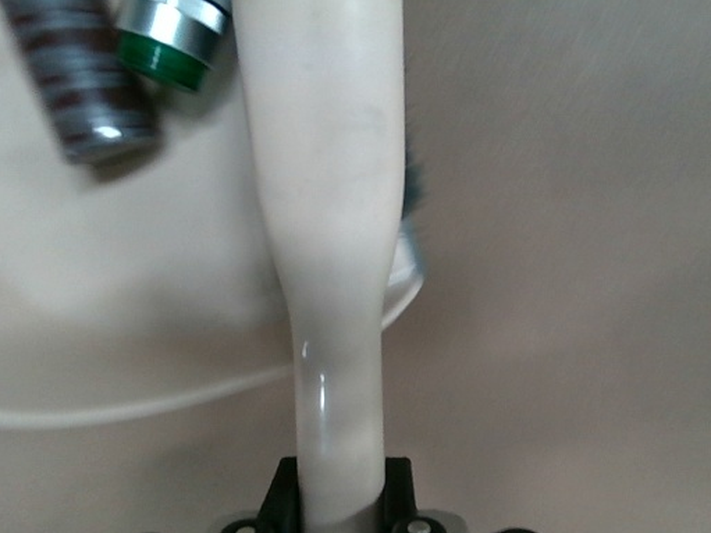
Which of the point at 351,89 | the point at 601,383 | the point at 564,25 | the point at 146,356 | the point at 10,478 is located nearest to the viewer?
the point at 351,89

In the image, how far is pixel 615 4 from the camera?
6.28 inches

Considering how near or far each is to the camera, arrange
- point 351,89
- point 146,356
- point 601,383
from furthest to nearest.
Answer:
point 146,356 > point 601,383 > point 351,89

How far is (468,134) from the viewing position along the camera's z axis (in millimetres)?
174

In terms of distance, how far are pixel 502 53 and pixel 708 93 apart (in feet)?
0.209

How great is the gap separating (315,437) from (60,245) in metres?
0.129

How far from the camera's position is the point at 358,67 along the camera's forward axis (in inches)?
5.15

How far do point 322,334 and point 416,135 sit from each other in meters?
0.077

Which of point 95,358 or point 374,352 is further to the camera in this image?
point 95,358

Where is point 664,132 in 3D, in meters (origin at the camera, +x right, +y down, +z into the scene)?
(0.096, -0.042, 0.165)

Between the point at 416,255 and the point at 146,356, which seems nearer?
the point at 416,255

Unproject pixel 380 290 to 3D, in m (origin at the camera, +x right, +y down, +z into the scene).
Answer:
(0.007, 0.006, 0.141)

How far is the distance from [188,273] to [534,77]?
0.448 feet

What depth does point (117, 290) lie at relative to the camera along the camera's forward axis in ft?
0.671

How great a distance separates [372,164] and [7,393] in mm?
179

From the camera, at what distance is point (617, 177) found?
16.9 centimetres

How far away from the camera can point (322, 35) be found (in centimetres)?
12.8

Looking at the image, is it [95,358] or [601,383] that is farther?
[95,358]

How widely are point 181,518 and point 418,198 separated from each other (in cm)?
16.5

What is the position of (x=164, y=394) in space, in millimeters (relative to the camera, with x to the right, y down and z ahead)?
(-74, 50, 210)

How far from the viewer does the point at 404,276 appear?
0.185 meters

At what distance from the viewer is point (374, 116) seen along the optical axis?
0.134 m

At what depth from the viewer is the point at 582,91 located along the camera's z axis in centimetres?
16.6
